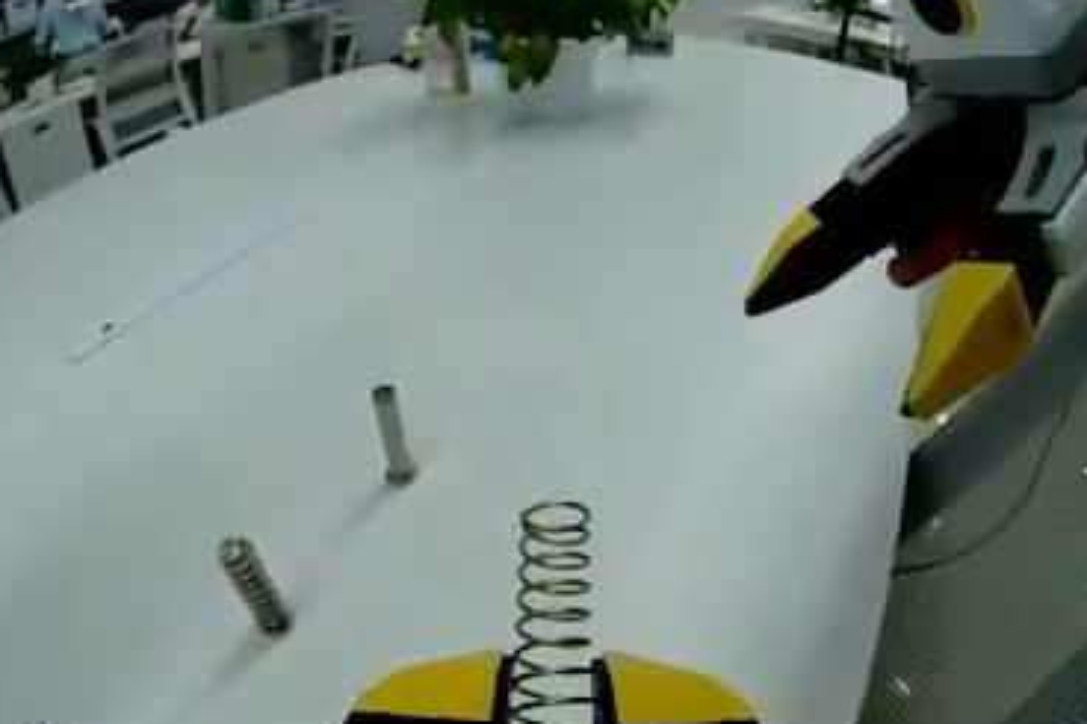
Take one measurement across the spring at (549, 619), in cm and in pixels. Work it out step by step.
Physical size ≈ 3.2 cm
Opposite edges: (515, 619), (589, 619)
Size in pixels = 589 − 515 = 74 px
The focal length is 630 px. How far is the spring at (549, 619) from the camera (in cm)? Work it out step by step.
Depth = focal length × physical size / size in pixels = 630 × 3.2 / 74 = 27.2 cm
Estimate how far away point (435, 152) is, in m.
0.749
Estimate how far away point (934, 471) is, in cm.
31.6
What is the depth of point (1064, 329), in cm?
24.5
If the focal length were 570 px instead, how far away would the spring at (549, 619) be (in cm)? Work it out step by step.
Depth = focal length × physical size / size in pixels = 570 × 3.2 / 74 = 24.6 cm
